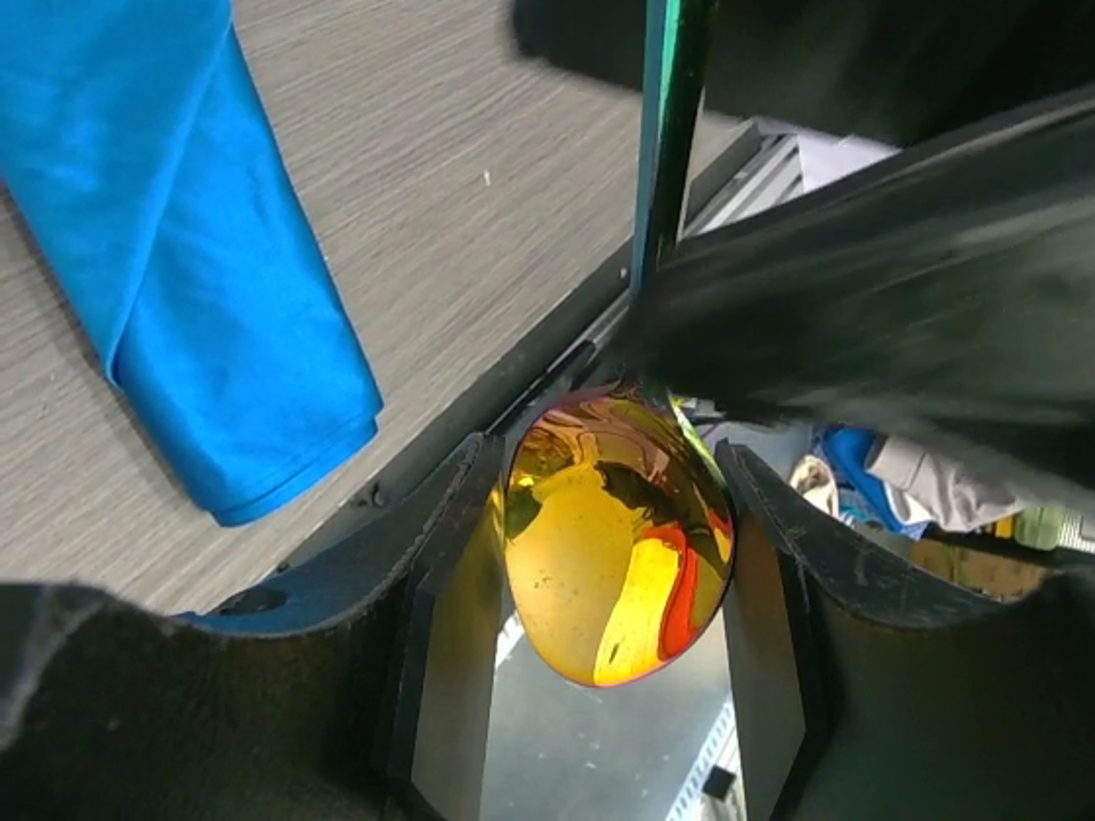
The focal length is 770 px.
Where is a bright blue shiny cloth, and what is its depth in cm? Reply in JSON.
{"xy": [142, 165], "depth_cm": 25.7}
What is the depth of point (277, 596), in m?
0.072
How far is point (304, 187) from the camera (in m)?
0.335
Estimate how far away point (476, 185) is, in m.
0.421
